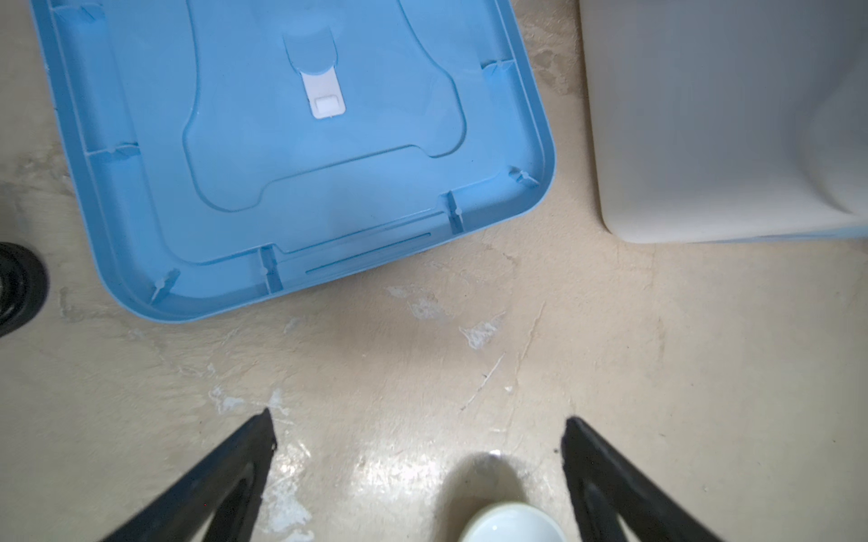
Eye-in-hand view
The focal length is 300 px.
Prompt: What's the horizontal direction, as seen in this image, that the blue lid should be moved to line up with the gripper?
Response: right

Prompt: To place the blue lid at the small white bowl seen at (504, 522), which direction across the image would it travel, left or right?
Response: right

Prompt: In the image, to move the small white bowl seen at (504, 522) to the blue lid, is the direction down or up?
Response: up

